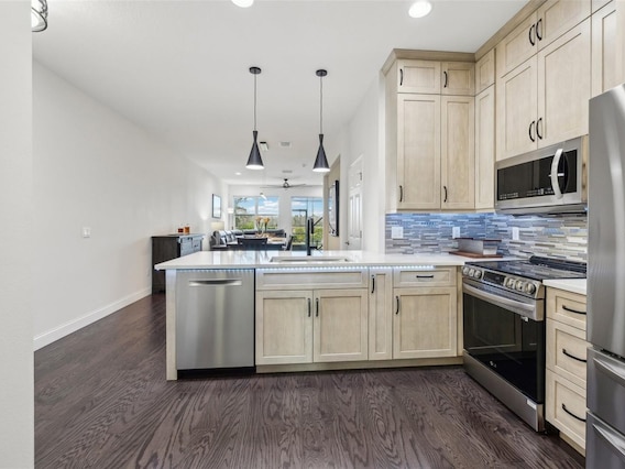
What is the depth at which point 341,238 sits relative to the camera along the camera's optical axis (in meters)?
5.40

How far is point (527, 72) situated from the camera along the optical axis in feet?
7.76

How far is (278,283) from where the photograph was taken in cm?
256

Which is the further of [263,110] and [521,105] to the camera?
[263,110]

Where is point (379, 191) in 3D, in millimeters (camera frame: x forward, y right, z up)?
(3266, 647, 421)

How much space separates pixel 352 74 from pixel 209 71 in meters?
1.41

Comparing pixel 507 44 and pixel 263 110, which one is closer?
pixel 507 44

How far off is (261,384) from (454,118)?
8.97 ft

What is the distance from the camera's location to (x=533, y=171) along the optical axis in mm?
2270

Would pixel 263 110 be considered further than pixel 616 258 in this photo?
Yes

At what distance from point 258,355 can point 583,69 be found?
278cm

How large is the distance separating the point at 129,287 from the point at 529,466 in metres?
4.86

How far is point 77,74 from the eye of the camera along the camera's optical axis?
337cm

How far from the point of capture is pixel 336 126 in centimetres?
506

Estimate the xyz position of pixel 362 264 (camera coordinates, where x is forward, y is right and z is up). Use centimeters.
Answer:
(260, 39, -23)

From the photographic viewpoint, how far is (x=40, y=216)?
317 centimetres

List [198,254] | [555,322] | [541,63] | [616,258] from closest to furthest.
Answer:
1. [616,258]
2. [555,322]
3. [541,63]
4. [198,254]

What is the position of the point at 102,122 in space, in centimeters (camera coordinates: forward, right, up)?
(416, -260, 138)

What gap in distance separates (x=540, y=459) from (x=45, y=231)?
13.7 ft

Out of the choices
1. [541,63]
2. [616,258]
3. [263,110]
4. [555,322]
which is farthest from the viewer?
[263,110]

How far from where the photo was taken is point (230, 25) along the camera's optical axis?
256 cm

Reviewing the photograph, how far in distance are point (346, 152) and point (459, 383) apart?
350cm

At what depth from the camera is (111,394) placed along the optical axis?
2.31 m
